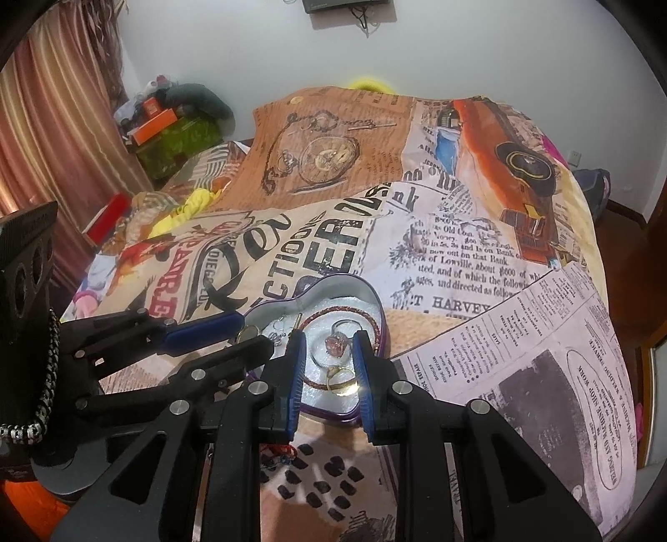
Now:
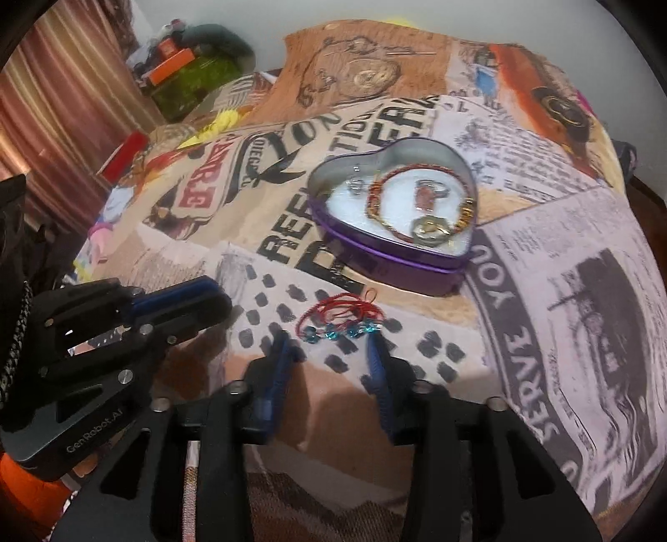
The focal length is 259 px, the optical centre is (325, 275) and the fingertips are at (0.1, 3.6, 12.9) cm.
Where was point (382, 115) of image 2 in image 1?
[320, 232]
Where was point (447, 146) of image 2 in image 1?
[364, 281]
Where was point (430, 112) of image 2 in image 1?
[368, 223]
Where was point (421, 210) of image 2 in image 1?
[331, 358]
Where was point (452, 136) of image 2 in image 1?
[388, 249]
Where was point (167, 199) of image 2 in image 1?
[138, 302]
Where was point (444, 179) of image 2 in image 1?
[358, 321]
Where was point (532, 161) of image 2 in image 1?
[470, 267]
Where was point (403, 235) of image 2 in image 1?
[312, 384]
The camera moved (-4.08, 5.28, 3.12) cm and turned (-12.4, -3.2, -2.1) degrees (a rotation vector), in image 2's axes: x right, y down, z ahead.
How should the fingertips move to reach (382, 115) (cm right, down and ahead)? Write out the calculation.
Same point in image 1: (320, 232)
Lens distortion: too large to triangulate
Depth ≈ 19.6 cm
Right of the camera ≈ 5.2 cm
Down from the camera ≈ -14.4 cm
Offset = (right, down, depth) − fingertips = (5.2, -14.4, 19.6) − (0.1, 3.6, 12.9) = (5.1, -18.0, 6.7) cm
Is that point where the fingertips would close? no
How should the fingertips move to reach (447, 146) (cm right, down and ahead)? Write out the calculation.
Same point in image 1: (364, 281)
Lens distortion: too large to triangulate
Depth ≈ 13.9 cm
Right of the camera ≈ 8.0 cm
Down from the camera ≈ -8.4 cm
Offset = (right, down, depth) − fingertips = (8.0, -8.4, 13.9) − (0.1, 3.6, 12.9) = (7.9, -12.0, 1.0) cm
Is that point where the fingertips would close? no
